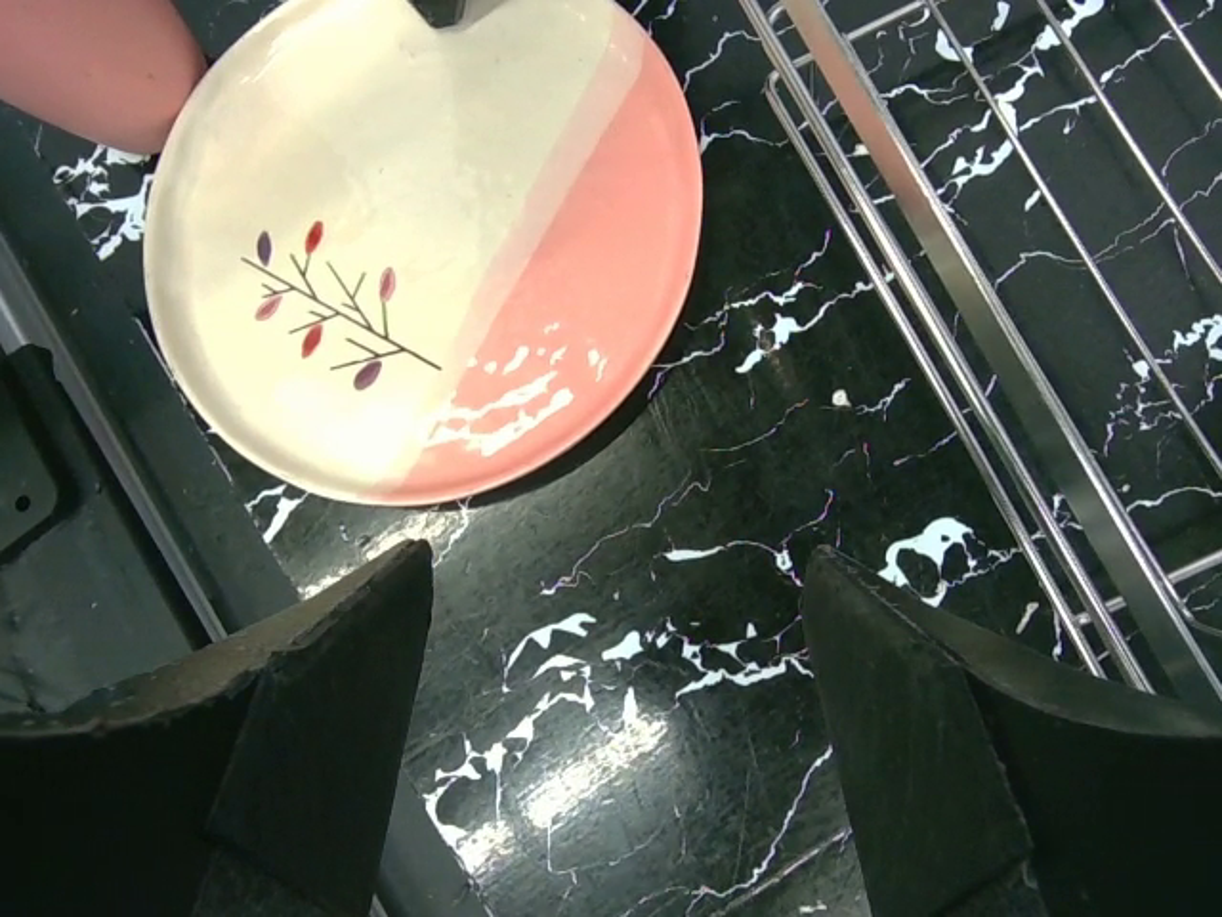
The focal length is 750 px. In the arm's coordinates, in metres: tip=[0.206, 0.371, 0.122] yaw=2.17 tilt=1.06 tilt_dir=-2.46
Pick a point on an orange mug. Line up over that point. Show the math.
Orange mug: pixel (107, 71)
Where the gripper would land: (659, 581)
Gap right in the picture: about -0.182 m
Gap up in the picture: about 0.173 m
Picture right, in the arm's axes = (cos(yaw), sin(yaw)) = (cos(2.17), sin(2.17)) = (-0.564, 0.826)
Picture up, in the arm's axes = (-sin(yaw), cos(yaw)) = (-0.826, -0.564)
Move = gap right * picture right + gap up * picture up = -0.182 * (-0.564, 0.826) + 0.173 * (-0.826, -0.564) = (-0.040, -0.248) m
Goal = tip + move = (0.206, 0.371) + (-0.040, -0.248) = (0.166, 0.123) m
Distance to move = sqrt((-0.040)^2 + (-0.248)^2) = 0.251 m
Lined up before the move (within 0.02 m)? 0.251 >= 0.02, so no
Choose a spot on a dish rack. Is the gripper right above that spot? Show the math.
Dish rack: pixel (860, 113)
Where the gripper would land: (659, 581)
Gap right in the picture: about 0.054 m
Gap up in the picture: about 0.091 m
Picture right, in the arm's axes = (cos(yaw), sin(yaw)) = (cos(2.17), sin(2.17)) = (-0.564, 0.826)
Picture up, in the arm's axes = (-sin(yaw), cos(yaw)) = (-0.826, -0.564)
Move = gap right * picture right + gap up * picture up = 0.054 * (-0.564, 0.826) + 0.091 * (-0.826, -0.564) = (-0.106, -0.007) m
Goal = tip + move = (0.206, 0.371) + (-0.106, -0.007) = (0.100, 0.364) m
Distance to move = sqrt((-0.106)^2 + (-0.007)^2) = 0.106 m
Lined up (within 0.02 m)? 0.106 >= 0.02, so no
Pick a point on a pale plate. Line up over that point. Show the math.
Pale plate: pixel (422, 239)
Where the gripper would land: (659, 581)
Gap right in the picture: about -0.084 m
Gap up in the picture: about 0.125 m
Picture right, in the arm's axes = (cos(yaw), sin(yaw)) = (cos(2.17), sin(2.17)) = (-0.564, 0.826)
Picture up, in the arm's axes = (-sin(yaw), cos(yaw)) = (-0.826, -0.564)
Move = gap right * picture right + gap up * picture up = -0.084 * (-0.564, 0.826) + 0.125 * (-0.826, -0.564) = (-0.056, -0.140) m
Goal = tip + move = (0.206, 0.371) + (-0.056, -0.140) = (0.150, 0.231) m
Distance to move = sqrt((-0.056)^2 + (-0.140)^2) = 0.151 m
Lined up before the move (within 0.02 m)? 0.151 >= 0.02, so no
